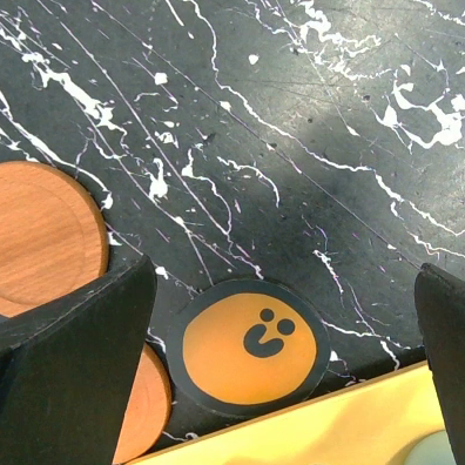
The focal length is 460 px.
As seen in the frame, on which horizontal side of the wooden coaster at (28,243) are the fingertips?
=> right
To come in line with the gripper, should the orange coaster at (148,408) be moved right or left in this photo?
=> right
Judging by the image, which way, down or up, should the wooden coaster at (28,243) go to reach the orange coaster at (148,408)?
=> down
